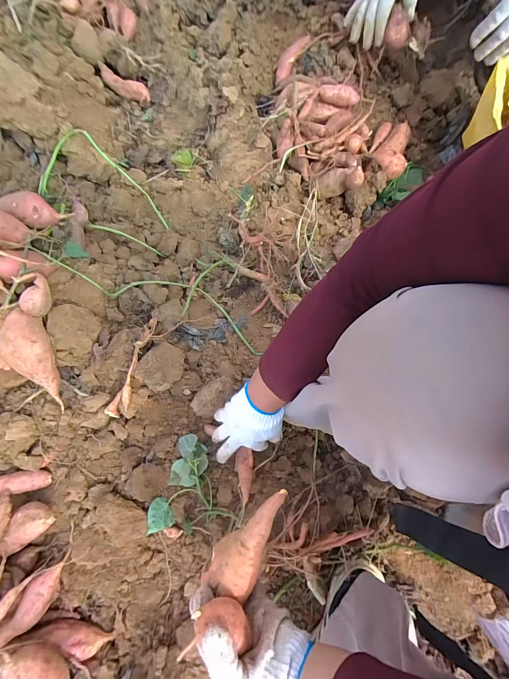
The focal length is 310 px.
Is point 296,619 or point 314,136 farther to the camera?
point 314,136

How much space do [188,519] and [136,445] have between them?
0.525 feet

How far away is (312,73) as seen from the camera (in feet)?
2.53

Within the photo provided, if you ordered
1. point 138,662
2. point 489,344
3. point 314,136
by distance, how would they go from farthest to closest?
point 314,136
point 138,662
point 489,344

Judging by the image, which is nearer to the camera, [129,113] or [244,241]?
[244,241]

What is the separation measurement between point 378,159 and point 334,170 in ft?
0.31

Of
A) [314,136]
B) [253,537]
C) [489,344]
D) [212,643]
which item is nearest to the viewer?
[489,344]

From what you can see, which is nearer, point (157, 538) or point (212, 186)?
point (157, 538)

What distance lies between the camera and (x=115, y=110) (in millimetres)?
826

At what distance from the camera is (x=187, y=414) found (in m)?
0.58

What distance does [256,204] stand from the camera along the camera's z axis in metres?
0.73

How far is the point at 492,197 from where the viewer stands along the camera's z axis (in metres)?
0.19

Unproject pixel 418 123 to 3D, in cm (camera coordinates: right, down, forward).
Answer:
(42.6, -55.6, 79.6)

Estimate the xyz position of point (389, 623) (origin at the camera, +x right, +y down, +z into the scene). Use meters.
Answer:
(0.195, 0.410, 0.429)

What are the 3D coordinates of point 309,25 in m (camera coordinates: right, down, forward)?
(0.145, -0.817, 0.817)

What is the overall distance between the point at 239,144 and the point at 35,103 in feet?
1.31

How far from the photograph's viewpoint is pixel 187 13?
0.84 m

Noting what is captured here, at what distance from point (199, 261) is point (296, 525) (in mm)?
555

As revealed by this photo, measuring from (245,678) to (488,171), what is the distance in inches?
17.65

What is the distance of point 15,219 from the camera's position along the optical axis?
22.90 inches

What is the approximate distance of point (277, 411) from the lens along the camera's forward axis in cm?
43.9

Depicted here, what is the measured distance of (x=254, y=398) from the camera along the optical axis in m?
0.44

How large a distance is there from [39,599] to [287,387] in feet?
1.69
